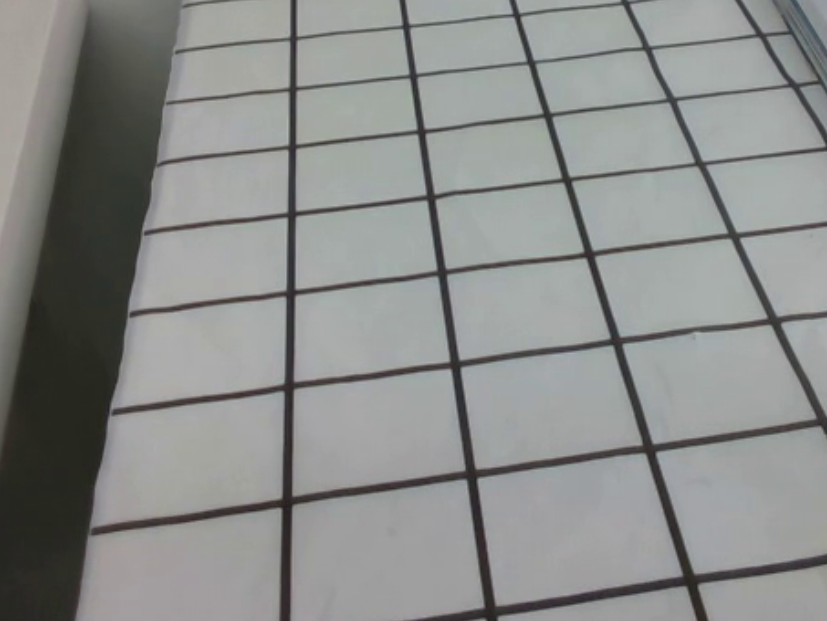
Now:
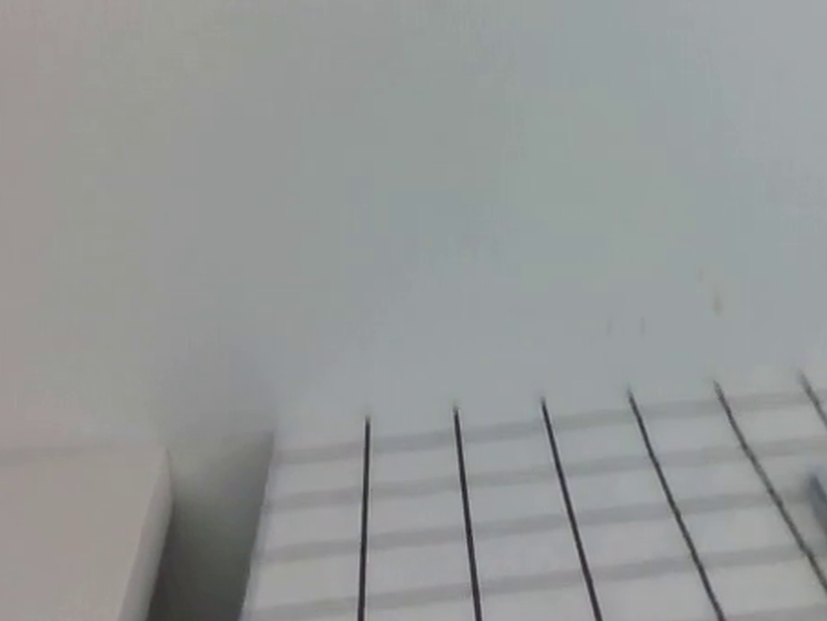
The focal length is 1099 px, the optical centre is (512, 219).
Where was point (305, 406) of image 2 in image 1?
out of view
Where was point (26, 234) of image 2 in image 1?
out of view
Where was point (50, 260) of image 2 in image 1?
out of view
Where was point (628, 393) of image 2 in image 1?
out of view
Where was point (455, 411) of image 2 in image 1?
out of view
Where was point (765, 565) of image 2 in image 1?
[718, 52]
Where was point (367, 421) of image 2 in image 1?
out of view
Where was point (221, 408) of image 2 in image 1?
out of view
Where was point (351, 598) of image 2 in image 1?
[284, 89]
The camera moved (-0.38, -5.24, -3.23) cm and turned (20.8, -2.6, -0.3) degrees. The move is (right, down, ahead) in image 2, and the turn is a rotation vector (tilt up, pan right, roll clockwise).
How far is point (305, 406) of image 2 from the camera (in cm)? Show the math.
In image 1: out of view, so can't triangulate
Estimated depth ≈ 60.5 cm
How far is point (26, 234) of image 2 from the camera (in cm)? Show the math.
In image 1: out of view, so can't triangulate
Estimated depth ≈ 55.0 cm
